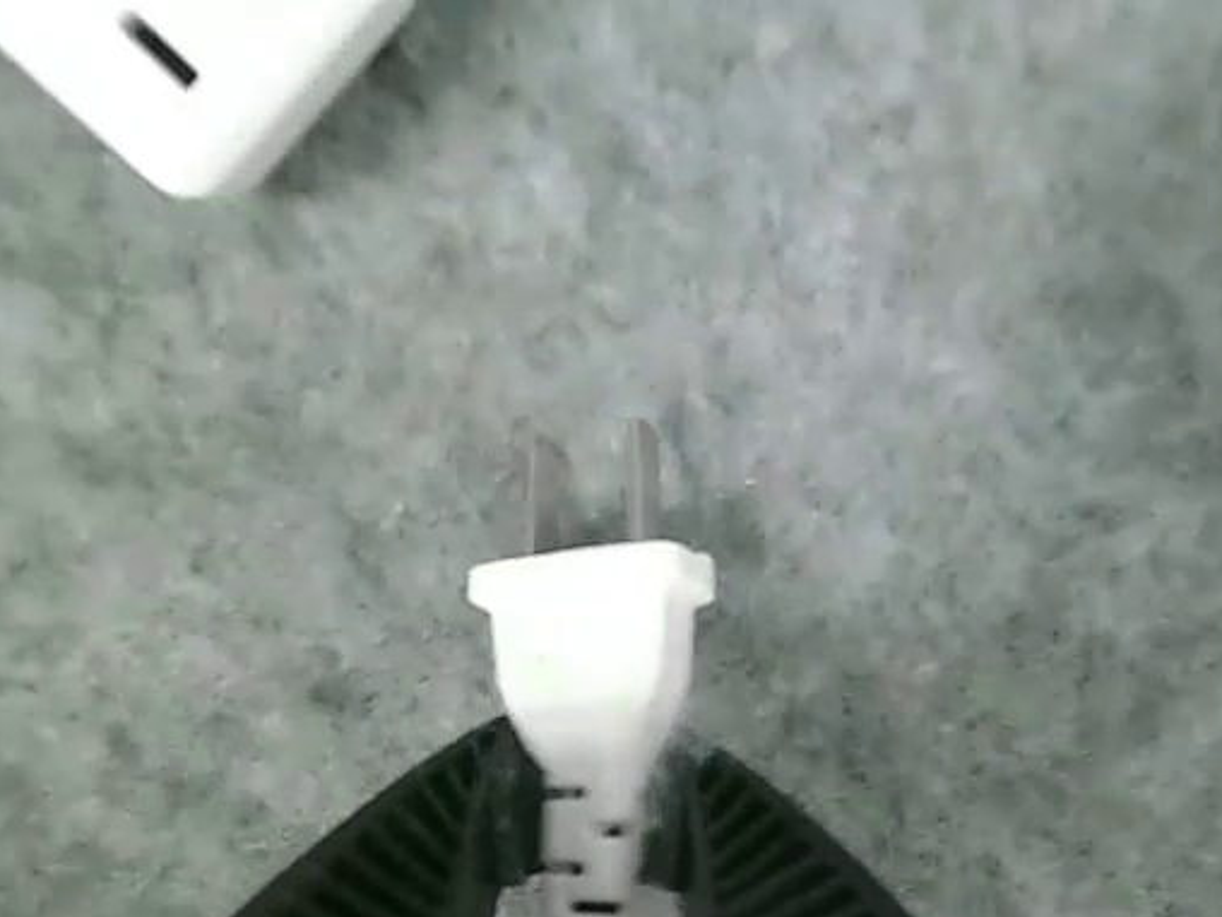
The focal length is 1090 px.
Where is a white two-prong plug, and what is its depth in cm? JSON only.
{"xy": [588, 631], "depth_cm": 11.7}
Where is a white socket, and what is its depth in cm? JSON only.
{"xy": [200, 73], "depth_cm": 9.9}
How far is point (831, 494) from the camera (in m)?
0.130
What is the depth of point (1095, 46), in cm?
11.6
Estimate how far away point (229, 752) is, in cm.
13.4
